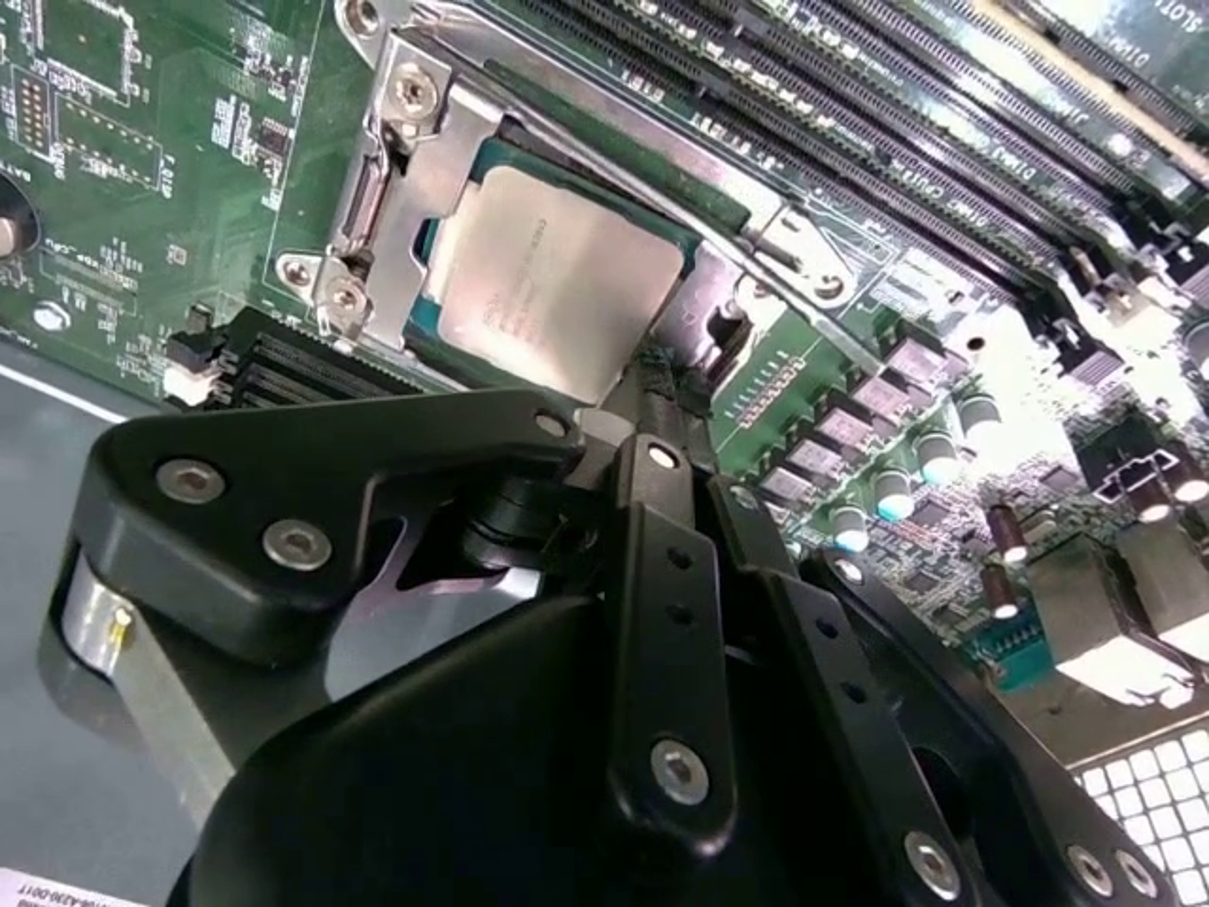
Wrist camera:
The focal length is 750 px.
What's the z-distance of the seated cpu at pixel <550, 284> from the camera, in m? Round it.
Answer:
0.14
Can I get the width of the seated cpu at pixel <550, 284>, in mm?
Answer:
44
